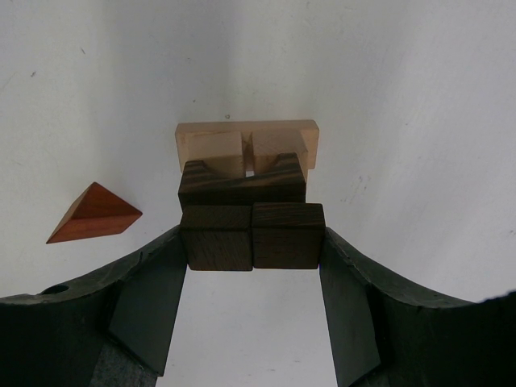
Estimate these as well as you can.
The dark arched block at <241, 182> lies roughly 2.3 centimeters from the fingertips.
